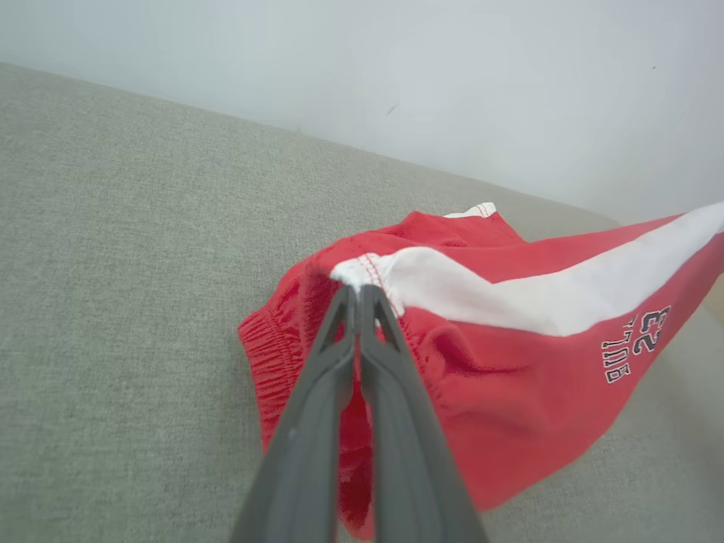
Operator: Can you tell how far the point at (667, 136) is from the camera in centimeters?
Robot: 67.6
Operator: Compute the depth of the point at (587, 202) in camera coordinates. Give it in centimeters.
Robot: 75.9
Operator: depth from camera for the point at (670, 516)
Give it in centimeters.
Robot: 24.6
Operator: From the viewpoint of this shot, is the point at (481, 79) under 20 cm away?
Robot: no
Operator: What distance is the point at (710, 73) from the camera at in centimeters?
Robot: 59.6
